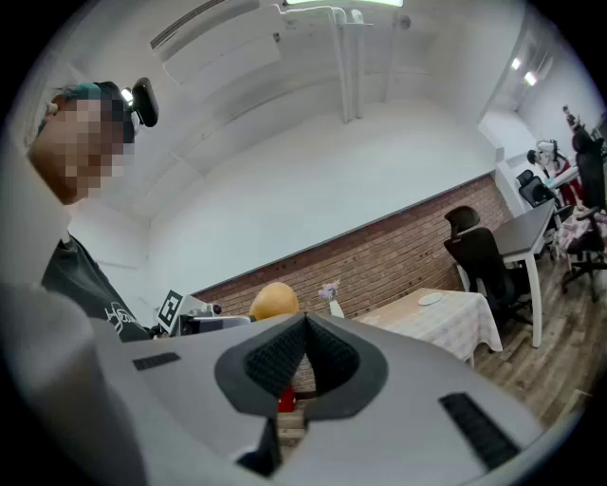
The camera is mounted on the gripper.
Is point [193, 204] further away from the camera than point [283, 275]?
1: No
2: Yes
2
